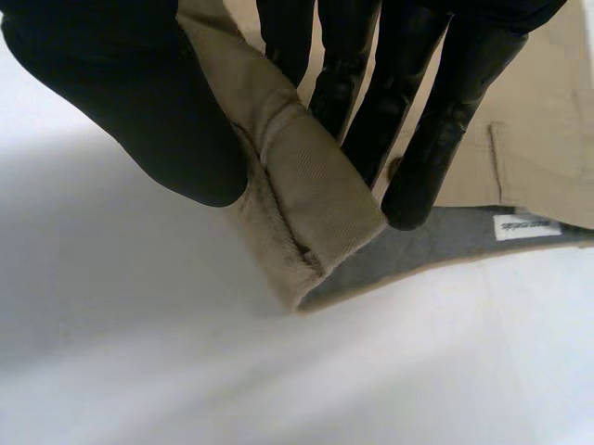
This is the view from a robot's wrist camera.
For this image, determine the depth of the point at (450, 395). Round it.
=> 0.24 m
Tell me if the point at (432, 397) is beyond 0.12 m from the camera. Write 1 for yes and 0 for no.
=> 1
